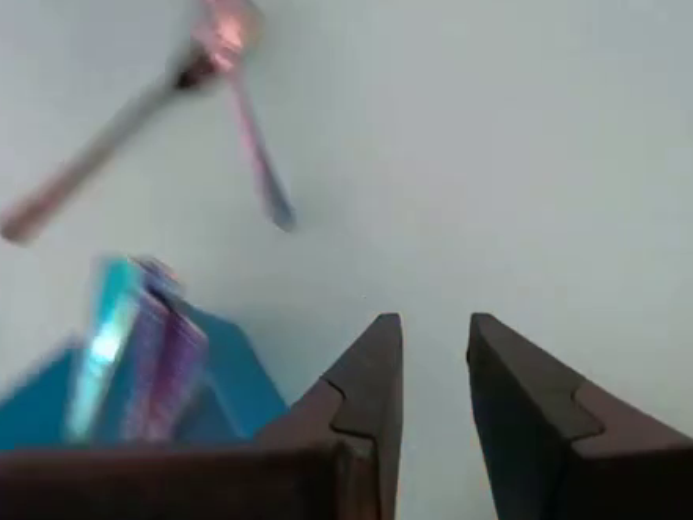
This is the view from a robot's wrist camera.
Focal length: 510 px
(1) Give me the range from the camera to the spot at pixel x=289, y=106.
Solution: It's 28.5 cm away.
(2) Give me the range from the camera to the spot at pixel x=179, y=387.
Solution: It's 21.6 cm away.
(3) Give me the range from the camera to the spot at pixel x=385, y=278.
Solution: It's 25.8 cm away.
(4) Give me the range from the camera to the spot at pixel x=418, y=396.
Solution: It's 24.6 cm away.
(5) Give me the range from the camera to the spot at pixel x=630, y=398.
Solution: It's 21.9 cm away.
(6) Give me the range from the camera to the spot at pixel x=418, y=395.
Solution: It's 24.6 cm away.
